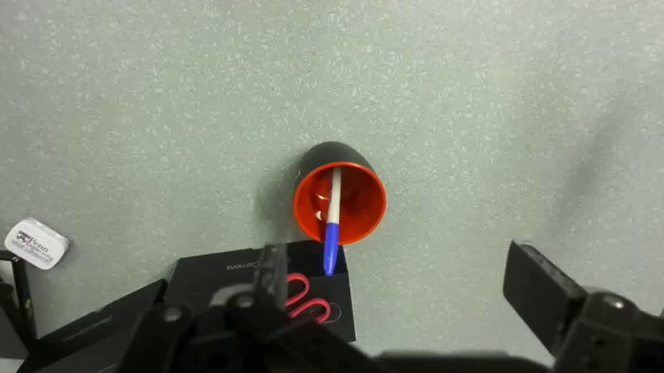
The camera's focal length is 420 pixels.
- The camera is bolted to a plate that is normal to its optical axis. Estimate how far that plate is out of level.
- roughly 26°
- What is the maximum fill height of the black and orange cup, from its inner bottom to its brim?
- roughly 0.076 meters
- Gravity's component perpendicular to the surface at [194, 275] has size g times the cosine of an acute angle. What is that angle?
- roughly 88°
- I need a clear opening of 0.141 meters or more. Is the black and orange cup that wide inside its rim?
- no
